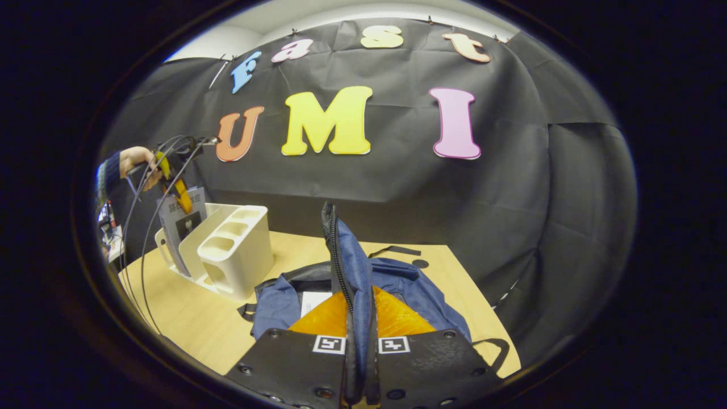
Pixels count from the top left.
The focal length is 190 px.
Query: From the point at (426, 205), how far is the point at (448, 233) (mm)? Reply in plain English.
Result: The direct distance between the point at (426, 205) and the point at (448, 233) works out to 158 mm.
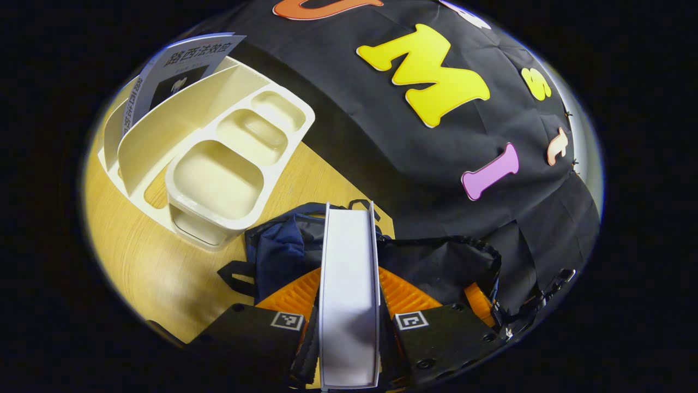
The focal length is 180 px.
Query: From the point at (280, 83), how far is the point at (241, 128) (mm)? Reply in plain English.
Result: The direct distance between the point at (280, 83) and the point at (241, 128) works out to 309 mm.
